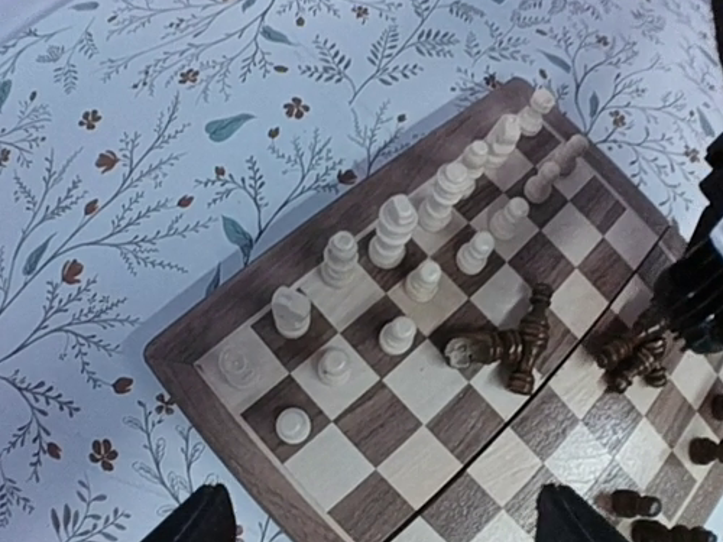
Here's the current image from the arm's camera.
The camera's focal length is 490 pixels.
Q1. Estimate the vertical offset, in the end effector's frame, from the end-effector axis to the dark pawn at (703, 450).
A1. 10.7 centimeters down

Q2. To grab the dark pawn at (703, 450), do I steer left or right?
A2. right

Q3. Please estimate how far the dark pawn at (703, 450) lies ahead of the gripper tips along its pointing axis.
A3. 9.8 centimeters

